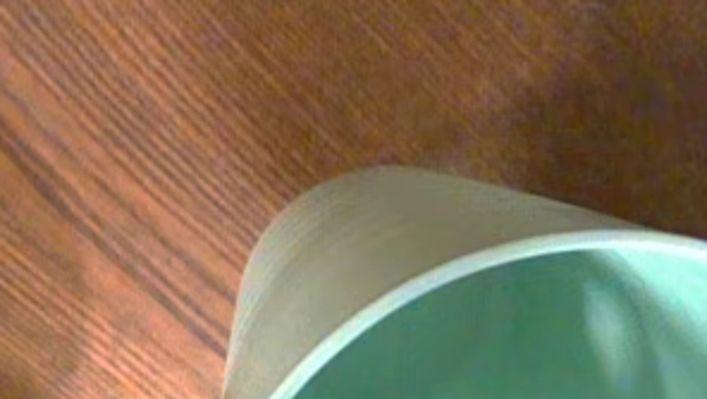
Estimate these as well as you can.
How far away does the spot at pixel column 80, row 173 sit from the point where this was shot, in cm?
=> About 17.7 centimetres
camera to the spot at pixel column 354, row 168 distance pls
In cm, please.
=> About 18.8 centimetres
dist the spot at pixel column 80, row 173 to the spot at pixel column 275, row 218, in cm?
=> About 4.8 centimetres
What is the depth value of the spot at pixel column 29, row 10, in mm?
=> About 167 millimetres
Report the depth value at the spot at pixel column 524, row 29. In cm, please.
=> About 18.6 centimetres
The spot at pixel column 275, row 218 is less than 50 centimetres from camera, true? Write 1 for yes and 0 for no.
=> 1
